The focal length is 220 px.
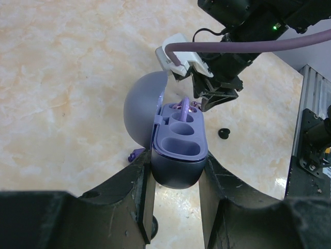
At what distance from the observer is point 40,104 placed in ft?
1.198

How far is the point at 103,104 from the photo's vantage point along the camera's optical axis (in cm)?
40.3

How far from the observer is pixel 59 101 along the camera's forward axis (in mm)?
378

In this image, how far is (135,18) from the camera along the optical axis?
53.7 centimetres

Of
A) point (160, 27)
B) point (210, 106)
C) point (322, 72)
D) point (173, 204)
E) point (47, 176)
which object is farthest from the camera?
point (322, 72)

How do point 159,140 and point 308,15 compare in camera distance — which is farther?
point 308,15

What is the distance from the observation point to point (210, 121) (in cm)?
47.2

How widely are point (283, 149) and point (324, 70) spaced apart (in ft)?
1.333

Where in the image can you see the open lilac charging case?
[176,150]

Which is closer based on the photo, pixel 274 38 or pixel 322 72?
pixel 274 38

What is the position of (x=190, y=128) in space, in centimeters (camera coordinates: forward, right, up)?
(12.6, 1.4, -0.2)

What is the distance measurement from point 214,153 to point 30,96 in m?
0.337

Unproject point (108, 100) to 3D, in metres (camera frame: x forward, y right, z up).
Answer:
(0.410, -0.104, 0.044)

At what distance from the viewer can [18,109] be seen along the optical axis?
35.0 centimetres

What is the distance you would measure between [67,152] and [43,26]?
0.847ft

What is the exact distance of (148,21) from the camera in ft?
1.794

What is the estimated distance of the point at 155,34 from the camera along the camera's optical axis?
0.535m

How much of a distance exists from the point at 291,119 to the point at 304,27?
0.373 metres
